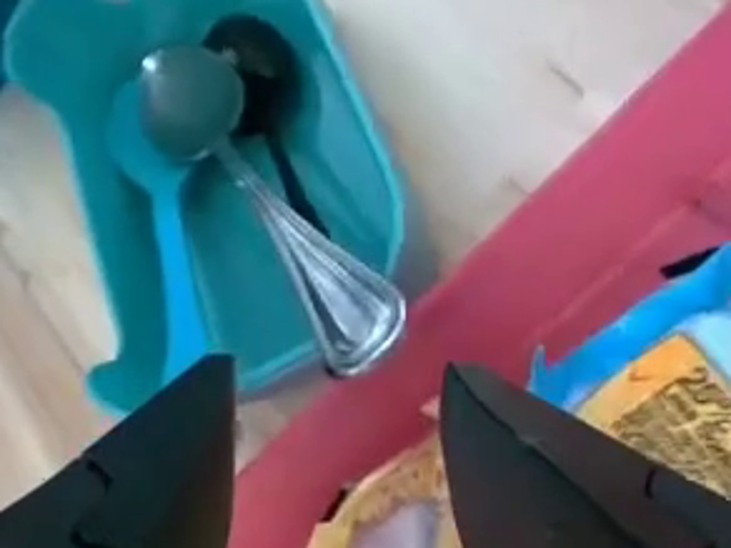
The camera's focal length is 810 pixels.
sensor-to-spot at pixel (587, 226) distance: 190 mm
depth of the spot at pixel (178, 218): 244 mm
the spot at pixel (106, 451) to the spot at pixel (143, 431) dist: 6 mm
the spot at pixel (501, 271) distance to camera: 181 mm
the spot at pixel (143, 431) distance from viewpoint: 79 mm
lens-to-spot at pixel (567, 484) distance: 73 mm
viewer distance to the spot at pixel (106, 451): 74 mm
depth to the spot at pixel (579, 66): 246 mm
